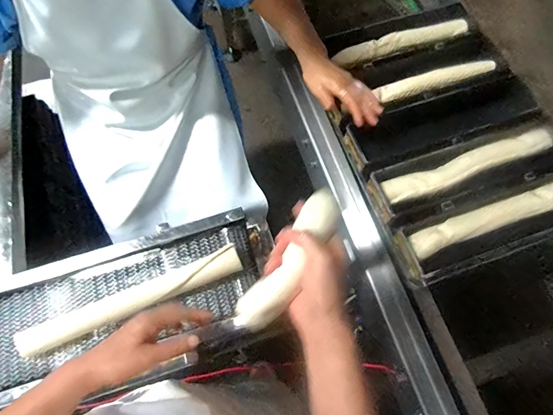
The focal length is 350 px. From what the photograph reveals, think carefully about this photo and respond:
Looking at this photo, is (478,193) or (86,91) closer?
(478,193)

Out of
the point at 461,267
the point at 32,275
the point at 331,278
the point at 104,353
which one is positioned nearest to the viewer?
the point at 331,278

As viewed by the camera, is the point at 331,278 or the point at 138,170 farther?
the point at 138,170

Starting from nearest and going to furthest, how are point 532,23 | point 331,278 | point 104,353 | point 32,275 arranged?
point 331,278
point 104,353
point 32,275
point 532,23

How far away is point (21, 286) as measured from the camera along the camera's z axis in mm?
661

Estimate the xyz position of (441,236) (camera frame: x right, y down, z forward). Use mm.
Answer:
(287, 50, 608)

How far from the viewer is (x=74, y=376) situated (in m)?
0.394

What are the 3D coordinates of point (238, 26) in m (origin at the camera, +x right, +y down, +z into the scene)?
(-0.182, -0.865, 1.688)

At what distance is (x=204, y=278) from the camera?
644mm

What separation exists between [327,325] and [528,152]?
57.5 centimetres

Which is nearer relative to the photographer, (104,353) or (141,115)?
(104,353)

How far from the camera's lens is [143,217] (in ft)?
2.856

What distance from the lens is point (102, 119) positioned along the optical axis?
83.6 cm

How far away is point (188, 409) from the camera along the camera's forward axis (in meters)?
0.365

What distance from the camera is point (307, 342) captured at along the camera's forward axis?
1.240 ft

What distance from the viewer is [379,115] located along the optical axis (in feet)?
2.096

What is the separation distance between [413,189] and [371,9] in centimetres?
72.4

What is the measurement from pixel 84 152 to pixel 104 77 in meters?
0.226

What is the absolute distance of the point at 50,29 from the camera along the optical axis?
24.76 inches

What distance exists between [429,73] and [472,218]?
1.052 feet

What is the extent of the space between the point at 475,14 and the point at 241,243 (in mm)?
2274

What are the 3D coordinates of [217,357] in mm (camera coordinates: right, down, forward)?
(-128, 325, 763)

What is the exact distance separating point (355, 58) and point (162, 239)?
548 millimetres
